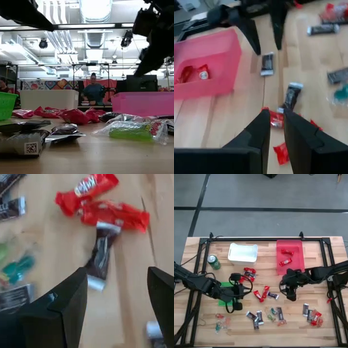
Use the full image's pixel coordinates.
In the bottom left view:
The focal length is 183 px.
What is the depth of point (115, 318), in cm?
19.0
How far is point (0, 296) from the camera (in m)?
0.207
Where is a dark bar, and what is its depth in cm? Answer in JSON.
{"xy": [100, 256], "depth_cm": 20.4}
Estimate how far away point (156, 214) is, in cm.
22.5
